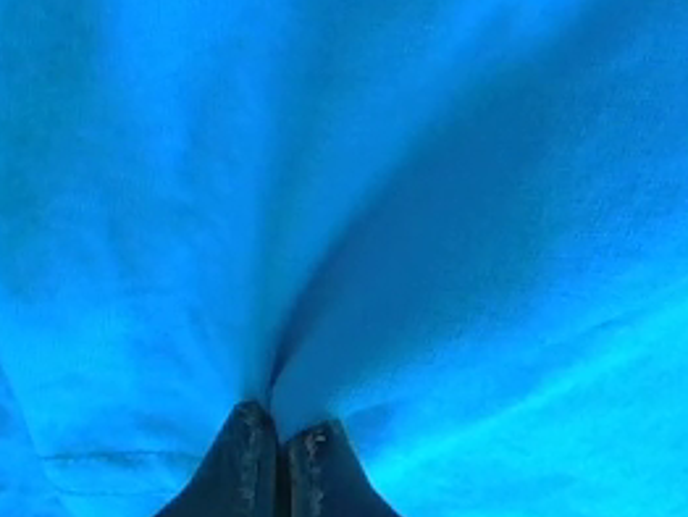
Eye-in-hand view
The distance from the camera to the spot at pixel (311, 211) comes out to 6.2 inches.
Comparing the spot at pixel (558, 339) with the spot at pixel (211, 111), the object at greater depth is the spot at pixel (558, 339).
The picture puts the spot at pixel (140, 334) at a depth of 6.4 inches.
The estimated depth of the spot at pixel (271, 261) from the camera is 6.3 inches.
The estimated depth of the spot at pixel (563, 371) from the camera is 7.1 inches.
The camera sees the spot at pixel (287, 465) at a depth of 4.5 inches.
